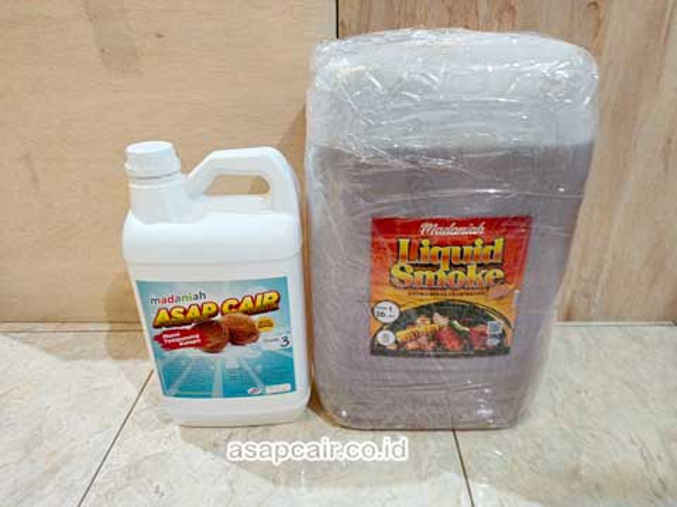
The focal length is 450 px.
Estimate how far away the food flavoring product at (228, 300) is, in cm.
54.3
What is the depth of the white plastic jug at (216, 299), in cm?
54.3
